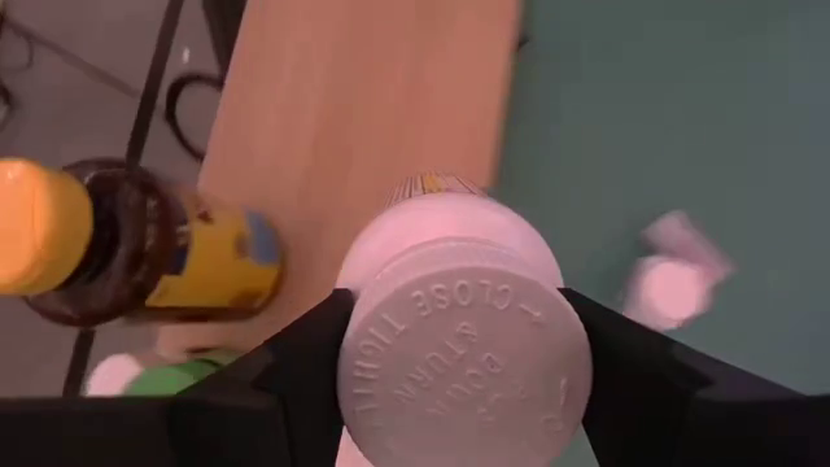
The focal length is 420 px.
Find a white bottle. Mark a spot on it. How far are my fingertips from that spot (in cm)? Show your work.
Where the fingertips would meet: pixel (457, 311), depth ≈ 11.0 cm
White bottle: pixel (464, 382), depth ≈ 8.0 cm
Ahead = object depth - fingertip depth = 8.0 - 11.0 = -3.0 cm
Right of the fingertips ≈ -0.1 cm
Down from the fingertips ≈ 0.9 cm
Straight-line distance = sqrt(ahead^2 + right^2 + down^2) = sqrt((-3.0)^2 + (-0.1)^2 + 0.9^2) = 3.1 cm
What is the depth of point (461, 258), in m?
0.08
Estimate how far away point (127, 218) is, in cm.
16.3
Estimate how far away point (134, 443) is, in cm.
3.6
